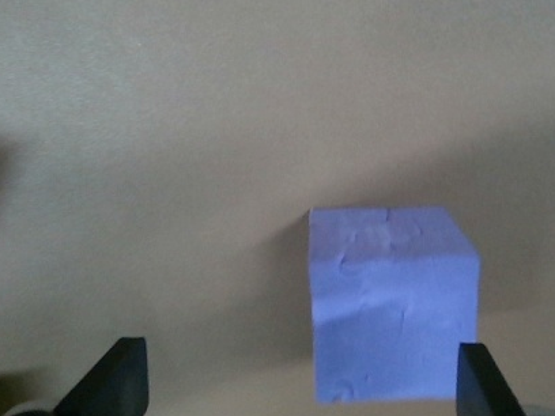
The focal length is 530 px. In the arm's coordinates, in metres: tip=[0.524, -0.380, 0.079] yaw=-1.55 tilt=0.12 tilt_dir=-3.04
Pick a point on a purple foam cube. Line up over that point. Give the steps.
Purple foam cube: at (393, 303)
Spot straight below the gripper: (307, 322)
Offset right in the picture ≈ 0.031 m
Offset up in the picture ≈ 0.007 m
Picture right, in the arm's axes = (cos(yaw), sin(yaw)) = (cos(-1.55), sin(-1.55)) = (0.021, -1.000)
Picture up, in the arm's axes = (-sin(yaw), cos(yaw)) = (1.000, 0.021)
Move = offset right × picture right + offset up × picture up = 0.031 × (0.021, -1.000) + 0.007 × (1.000, 0.021) = (0.008, -0.031) m
Goal = tip + move = (0.524, -0.380) + (0.008, -0.031) = (0.532, -0.411) m
Distance to move = √(0.008² + (-0.031)²) = 0.032 m
Lined up already (within 0.02 m)? 0.032 ≥ 0.02, so no
